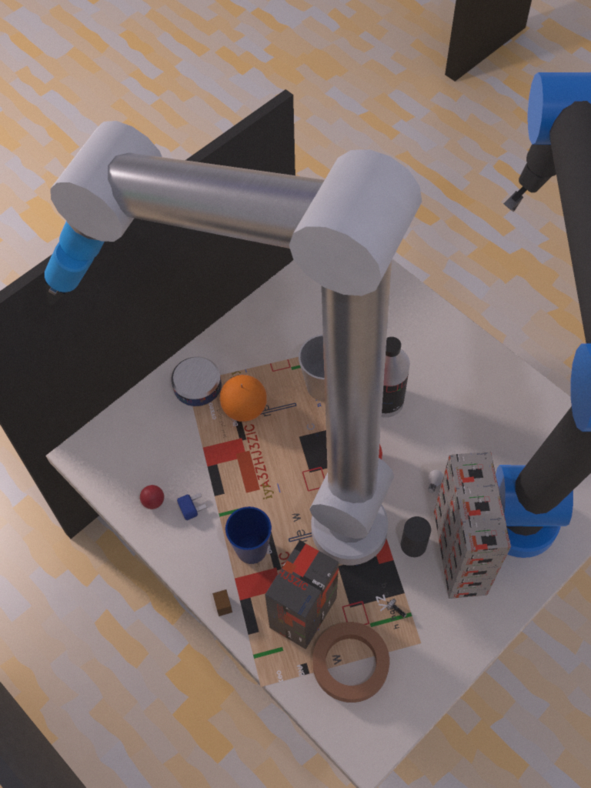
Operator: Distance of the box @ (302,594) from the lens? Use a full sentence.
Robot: The box @ (302,594) has a depth from the camera of 1.36 m.
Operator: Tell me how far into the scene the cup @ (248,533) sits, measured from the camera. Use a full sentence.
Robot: The estimated depth of the cup @ (248,533) from the camera is 1.57 m.
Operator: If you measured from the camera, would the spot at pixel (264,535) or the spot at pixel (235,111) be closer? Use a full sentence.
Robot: Between the spot at pixel (235,111) and the spot at pixel (264,535), the nearer to the camera turns out to be the spot at pixel (264,535).
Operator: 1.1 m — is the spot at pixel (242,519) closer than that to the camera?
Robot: No
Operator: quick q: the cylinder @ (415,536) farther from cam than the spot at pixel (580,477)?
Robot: Yes
